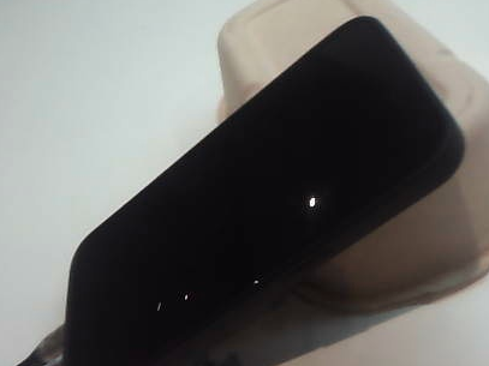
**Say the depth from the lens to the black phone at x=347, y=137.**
roughly 17.2 cm

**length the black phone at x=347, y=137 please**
roughly 16.1 cm

